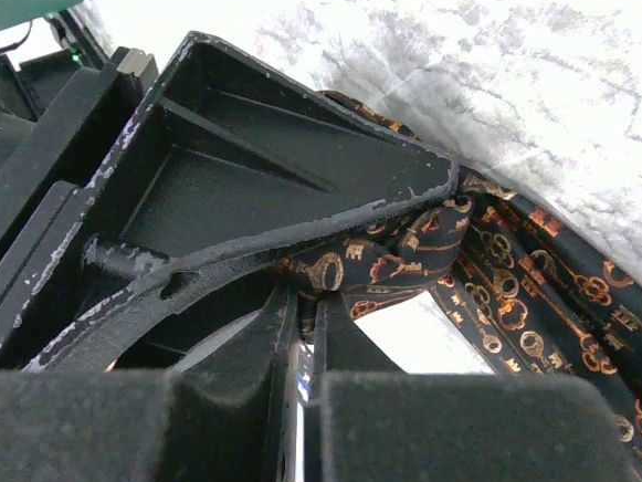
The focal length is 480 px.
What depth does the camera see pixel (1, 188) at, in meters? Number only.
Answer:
0.108
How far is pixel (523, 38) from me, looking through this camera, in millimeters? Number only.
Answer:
107
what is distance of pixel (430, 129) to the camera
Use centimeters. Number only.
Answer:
14.7
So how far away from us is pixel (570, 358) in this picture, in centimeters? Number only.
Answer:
12.7
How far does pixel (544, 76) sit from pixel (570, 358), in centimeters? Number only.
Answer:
7.4
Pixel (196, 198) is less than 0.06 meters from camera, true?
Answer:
No
